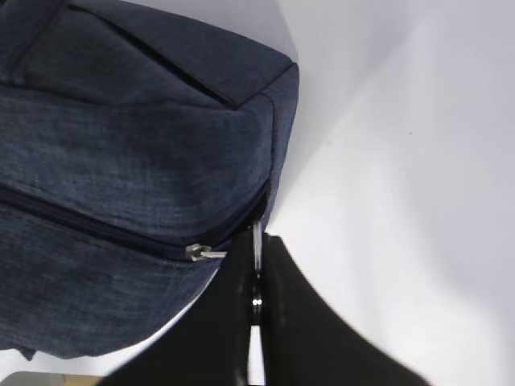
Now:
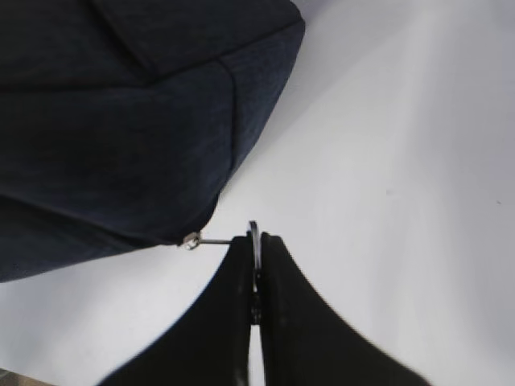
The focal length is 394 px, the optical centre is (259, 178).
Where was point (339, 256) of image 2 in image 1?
[304, 217]
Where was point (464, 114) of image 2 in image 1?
[373, 86]
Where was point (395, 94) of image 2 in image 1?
[319, 80]
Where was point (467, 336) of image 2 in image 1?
[418, 263]
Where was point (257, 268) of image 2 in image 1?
on the gripper
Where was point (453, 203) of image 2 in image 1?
[381, 156]
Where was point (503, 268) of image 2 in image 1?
[430, 200]
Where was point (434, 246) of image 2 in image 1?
[375, 193]
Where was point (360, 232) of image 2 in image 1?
[316, 194]
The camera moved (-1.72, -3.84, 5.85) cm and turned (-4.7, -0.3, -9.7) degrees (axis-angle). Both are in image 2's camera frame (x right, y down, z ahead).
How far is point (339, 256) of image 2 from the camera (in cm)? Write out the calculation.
In image 1: (304, 217)
Lens distortion: small
Without the rotation = (304, 217) rotated by (4.7, 0.3, 9.7) degrees = (301, 192)
Disparity in y = 192 - 256 = -64 px
Pixels from centre = 192 - 178 = 14 px
Depth = (focal length * move down - pixels from centre * move ahead) / disparity = (394 * (-3.84) - 14 * 5.85) / (-64) = (-1512.96 - 81.9) / (-64) = -1594.86 / (-64) = 24.9 cm
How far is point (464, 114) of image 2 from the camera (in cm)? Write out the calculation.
In image 1: (373, 86)
Lens distortion: small
Without the rotation = (373, 86) rotated by (4.7, 0.3, 9.7) degrees = (395, 73)
Disparity in x = 395 - 464 = -69 px
Pixels from centre = 395 - 259 = 136 px
Depth = (focal length * move right - pixels from centre * move ahead) / disparity = (394 * (-1.72) - 136 * 5.85) / (-69) = (-677.68 - 795.6) / (-69) = -1473.28 / (-69) = 21.4 cm
